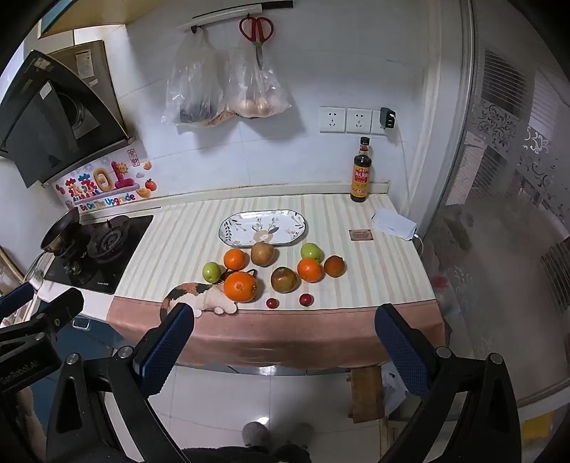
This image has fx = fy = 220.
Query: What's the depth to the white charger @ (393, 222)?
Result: 26.3 inches
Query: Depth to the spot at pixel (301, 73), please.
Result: 20.0 inches
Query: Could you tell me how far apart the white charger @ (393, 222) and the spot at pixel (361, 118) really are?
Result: 14.2 inches
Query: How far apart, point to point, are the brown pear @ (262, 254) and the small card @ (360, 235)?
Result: 12.4 inches
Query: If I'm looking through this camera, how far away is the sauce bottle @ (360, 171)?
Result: 26.9 inches
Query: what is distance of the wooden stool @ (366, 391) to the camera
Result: 31.3 inches
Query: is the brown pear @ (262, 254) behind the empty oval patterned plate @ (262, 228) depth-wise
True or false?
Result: false
